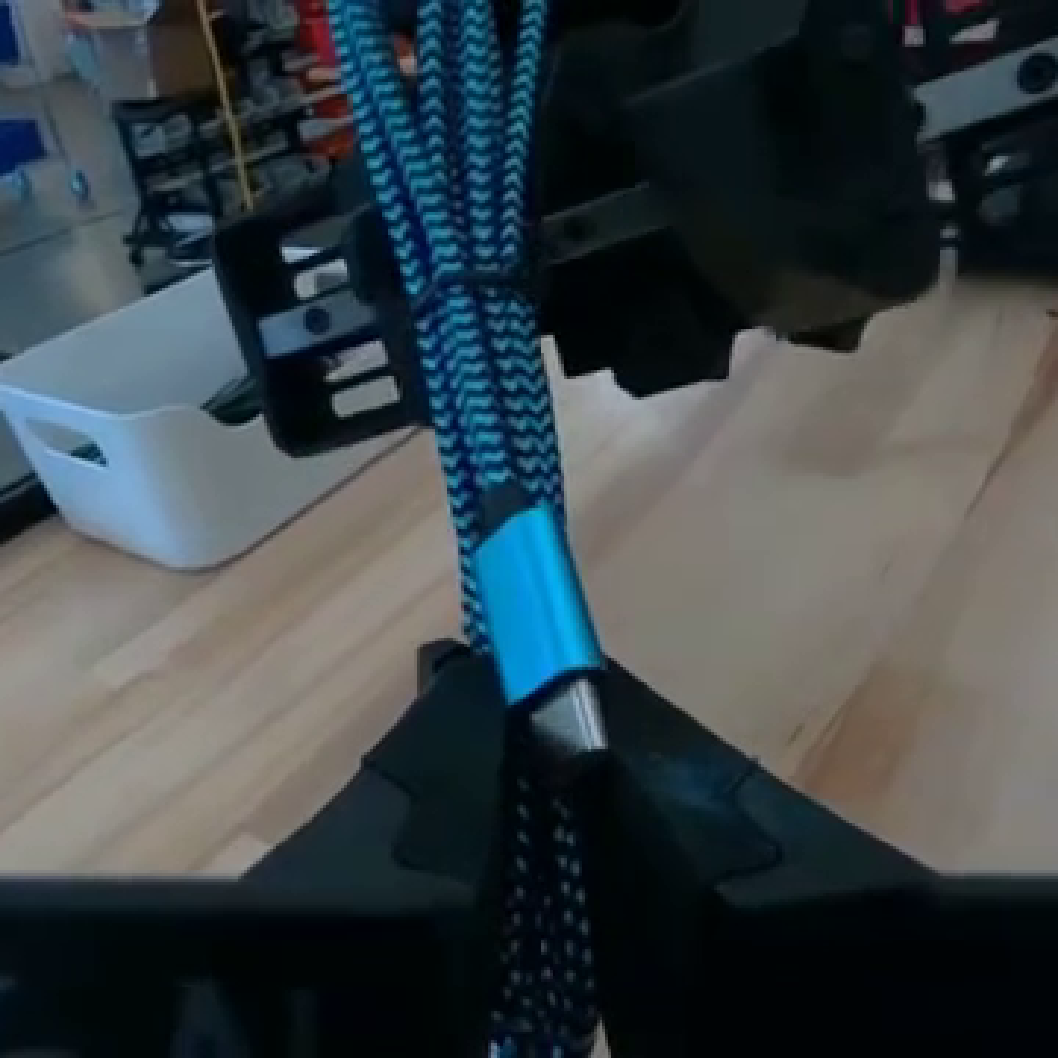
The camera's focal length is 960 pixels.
(1) Jaw opening for the blue plug sleeve at (536, 621)?
Solution: 1.0 cm
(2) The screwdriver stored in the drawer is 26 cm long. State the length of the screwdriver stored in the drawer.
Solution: 26 cm
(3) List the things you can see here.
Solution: A bundled braided cable with a metal-tipped connector, black gripper parts, a white bin, a wooden tabletop and a cart in the background.
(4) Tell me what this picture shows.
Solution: A black gripper holds a bundled blue and black braided cable above a wooden table, with a white bin to the left and a cluttered workspace behind.
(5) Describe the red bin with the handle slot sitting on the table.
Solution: The bin with the handle slot is white, not red.
